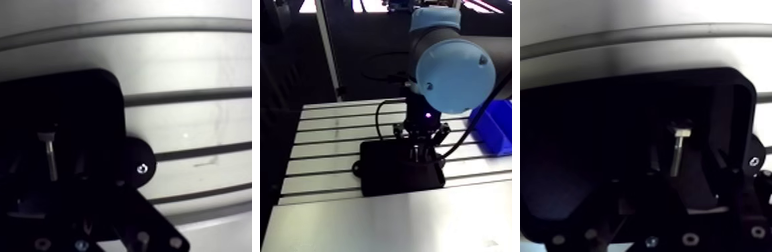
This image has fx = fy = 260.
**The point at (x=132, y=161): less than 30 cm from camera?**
Yes.

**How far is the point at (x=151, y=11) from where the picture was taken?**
It's roughly 14.4 cm from the lens.

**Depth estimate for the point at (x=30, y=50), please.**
14.7 cm, roughly.

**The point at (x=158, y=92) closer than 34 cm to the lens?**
Yes.

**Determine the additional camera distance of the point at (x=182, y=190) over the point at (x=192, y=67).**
My estimate is 5.4 cm.

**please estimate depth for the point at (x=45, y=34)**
The depth is 14.7 cm.

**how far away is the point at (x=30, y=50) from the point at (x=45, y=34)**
approx 1.4 cm

